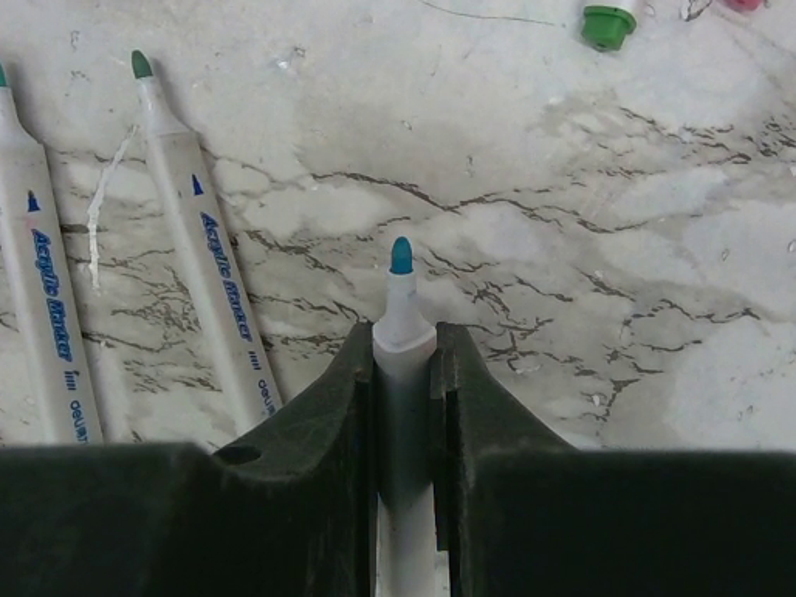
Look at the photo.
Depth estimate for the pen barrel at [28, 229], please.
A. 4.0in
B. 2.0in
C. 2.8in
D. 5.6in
D. 5.6in
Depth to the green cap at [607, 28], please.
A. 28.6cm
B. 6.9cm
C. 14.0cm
C. 14.0cm
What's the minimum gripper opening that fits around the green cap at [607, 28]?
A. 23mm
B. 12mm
B. 12mm
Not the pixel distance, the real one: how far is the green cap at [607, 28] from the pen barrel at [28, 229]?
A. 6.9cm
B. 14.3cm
B. 14.3cm
